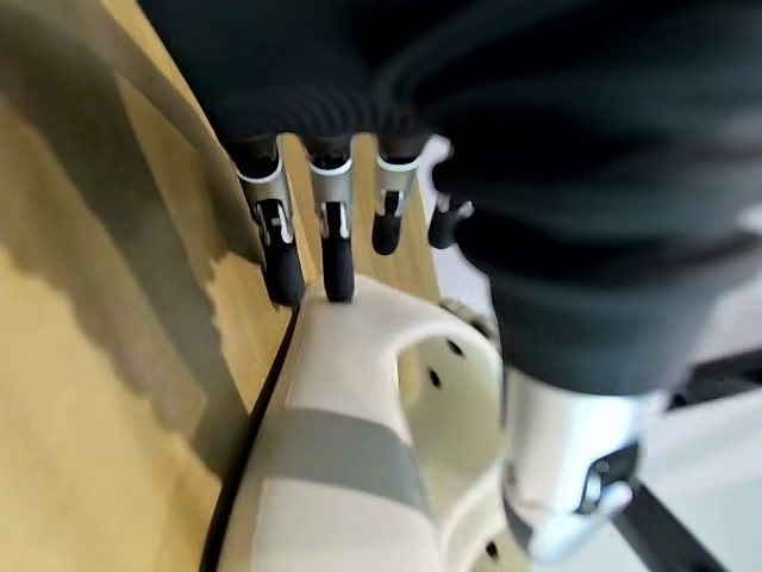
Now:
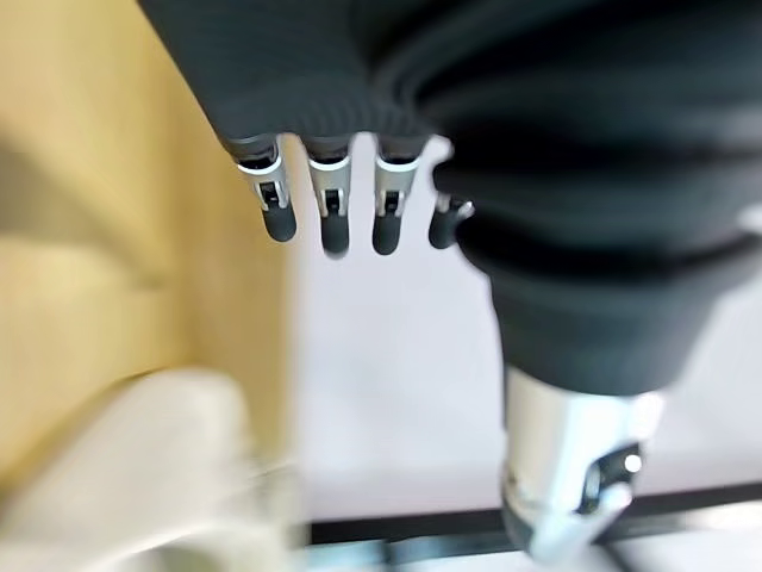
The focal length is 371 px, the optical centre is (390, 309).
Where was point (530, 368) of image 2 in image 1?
on the gripper
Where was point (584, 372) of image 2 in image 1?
on the gripper
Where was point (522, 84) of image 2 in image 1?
on the gripper
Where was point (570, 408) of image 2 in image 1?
on the gripper
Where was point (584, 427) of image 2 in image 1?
on the gripper
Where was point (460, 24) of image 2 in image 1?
on the gripper
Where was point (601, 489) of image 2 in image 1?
on the gripper
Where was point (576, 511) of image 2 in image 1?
on the gripper
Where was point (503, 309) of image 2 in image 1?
on the gripper
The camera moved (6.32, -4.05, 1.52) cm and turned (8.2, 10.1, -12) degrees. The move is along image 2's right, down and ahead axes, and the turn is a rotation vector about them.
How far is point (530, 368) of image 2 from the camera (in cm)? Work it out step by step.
In image 1: it moves with the camera, so can't triangulate
Estimated depth ≈ 6.9 cm
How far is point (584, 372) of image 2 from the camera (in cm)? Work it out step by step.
In image 1: it moves with the camera, so can't triangulate
Estimated depth ≈ 6.2 cm
